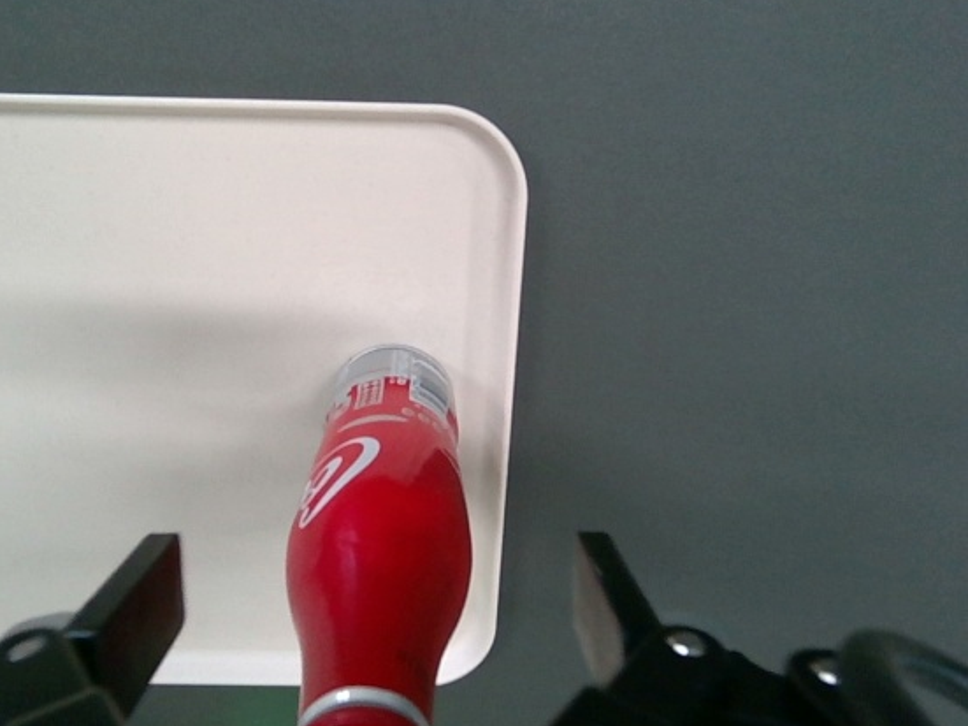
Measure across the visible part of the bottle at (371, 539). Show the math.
Physical size: about 4.4 cm
Edge pixels: (288, 539), (471, 539)
Apparent size = 471 - 288 = 183 px
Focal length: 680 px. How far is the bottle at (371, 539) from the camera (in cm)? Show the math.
Depth = focal length * physical size / apparent size = 680 * 4.4 / 183 = 16.3 cm
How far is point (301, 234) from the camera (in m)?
0.265
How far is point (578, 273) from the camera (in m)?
0.273
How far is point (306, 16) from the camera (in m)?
0.245
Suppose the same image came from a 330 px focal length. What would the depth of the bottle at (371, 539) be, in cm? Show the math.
Depth = focal length * physical size / apparent size = 330 * 4.4 / 183 = 7.9 cm
